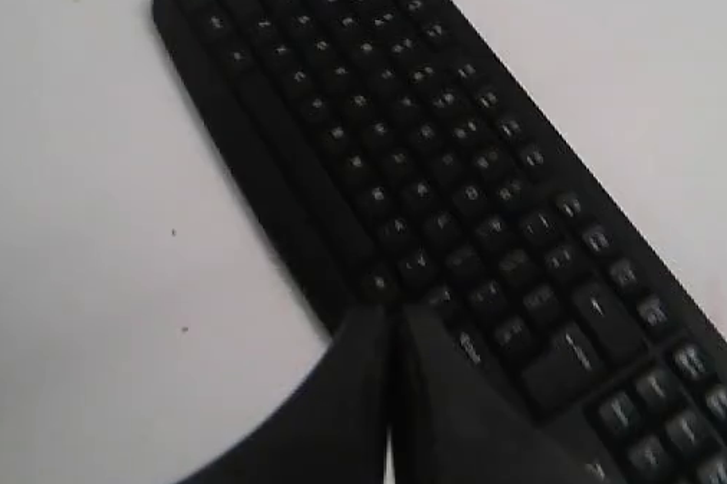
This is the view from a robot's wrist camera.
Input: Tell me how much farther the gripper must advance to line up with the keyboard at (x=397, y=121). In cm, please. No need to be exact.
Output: 24 cm
